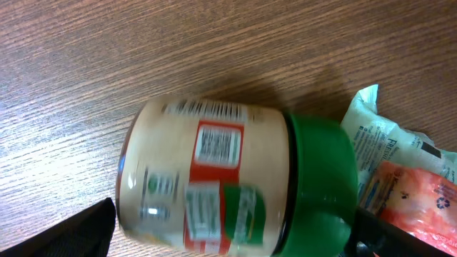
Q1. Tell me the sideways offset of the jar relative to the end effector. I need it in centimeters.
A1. right: 0.4 cm

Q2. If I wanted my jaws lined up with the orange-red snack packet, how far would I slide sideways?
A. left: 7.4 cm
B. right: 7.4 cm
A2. B.

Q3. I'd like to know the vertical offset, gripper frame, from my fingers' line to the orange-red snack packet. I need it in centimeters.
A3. up: 0.7 cm

